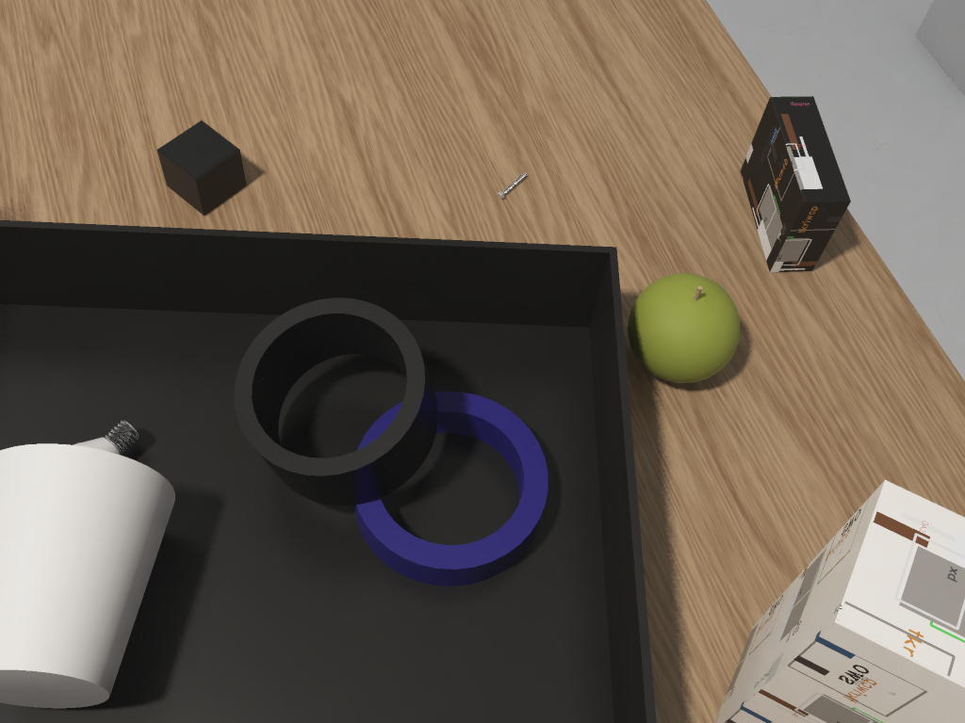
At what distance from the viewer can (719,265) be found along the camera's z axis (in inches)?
26.04

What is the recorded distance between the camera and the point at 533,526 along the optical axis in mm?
530

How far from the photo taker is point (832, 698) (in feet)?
1.34

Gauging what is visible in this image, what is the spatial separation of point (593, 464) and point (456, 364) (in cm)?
9.8

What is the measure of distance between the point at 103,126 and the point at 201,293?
0.562 feet

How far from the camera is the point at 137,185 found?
0.66 meters

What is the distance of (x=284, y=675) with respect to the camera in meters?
0.51

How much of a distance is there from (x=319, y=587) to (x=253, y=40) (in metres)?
0.41

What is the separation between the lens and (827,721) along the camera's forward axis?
426 mm

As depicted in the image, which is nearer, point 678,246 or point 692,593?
point 692,593

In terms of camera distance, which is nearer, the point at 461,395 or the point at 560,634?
the point at 560,634

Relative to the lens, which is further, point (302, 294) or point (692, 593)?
point (302, 294)

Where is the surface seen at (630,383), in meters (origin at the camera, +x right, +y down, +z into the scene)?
(0.086, 0.013, 0.611)

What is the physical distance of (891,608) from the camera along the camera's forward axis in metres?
0.36

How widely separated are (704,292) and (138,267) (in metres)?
0.31

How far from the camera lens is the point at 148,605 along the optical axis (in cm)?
52.0

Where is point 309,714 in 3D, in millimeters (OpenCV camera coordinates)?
(-82, 167, 497)

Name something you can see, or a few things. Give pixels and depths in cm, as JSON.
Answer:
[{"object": "block", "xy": [202, 167], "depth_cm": 63.0}, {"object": "box", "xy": [793, 184], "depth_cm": 61.7}]
